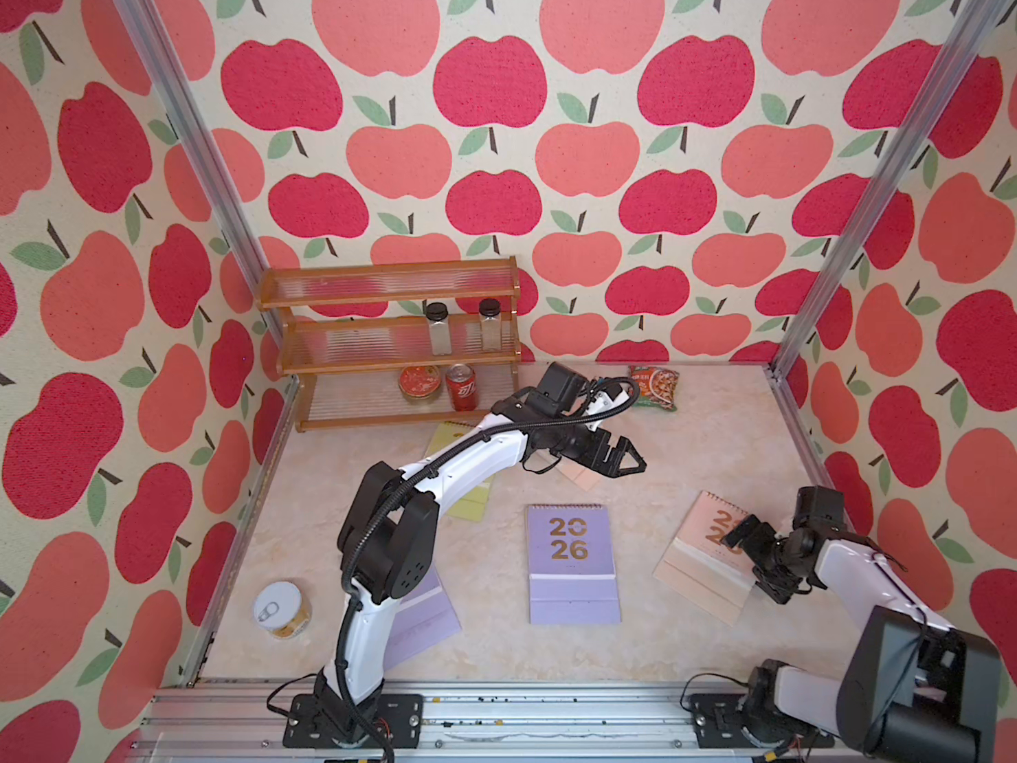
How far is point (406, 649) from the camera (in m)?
0.831
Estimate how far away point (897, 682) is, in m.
0.426
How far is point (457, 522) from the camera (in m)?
0.966
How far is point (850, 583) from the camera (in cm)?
55.9
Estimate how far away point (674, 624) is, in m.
0.847
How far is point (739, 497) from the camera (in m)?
1.012
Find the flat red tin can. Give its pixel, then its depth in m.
(419, 383), 1.128 m
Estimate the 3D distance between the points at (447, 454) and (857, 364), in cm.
87.4
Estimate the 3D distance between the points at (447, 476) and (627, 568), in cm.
48.8
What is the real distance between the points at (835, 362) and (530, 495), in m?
0.705
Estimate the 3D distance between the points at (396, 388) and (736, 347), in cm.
82.3
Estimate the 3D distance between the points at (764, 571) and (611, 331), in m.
0.620
